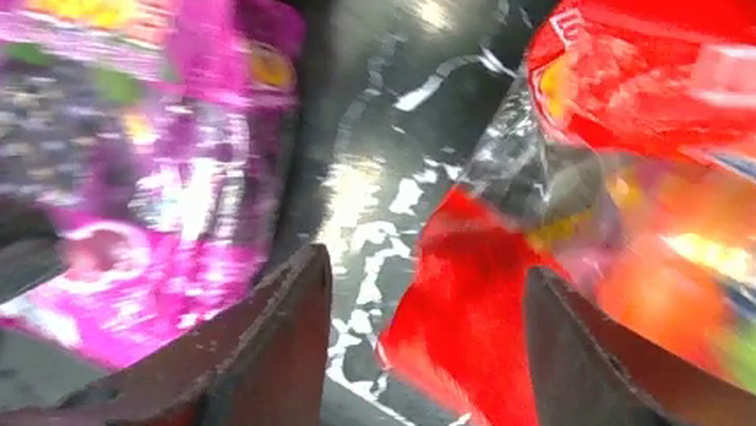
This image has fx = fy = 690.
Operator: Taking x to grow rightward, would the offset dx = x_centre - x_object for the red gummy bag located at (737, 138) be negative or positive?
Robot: Negative
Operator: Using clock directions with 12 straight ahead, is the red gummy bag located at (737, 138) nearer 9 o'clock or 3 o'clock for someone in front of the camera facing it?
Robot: 9 o'clock
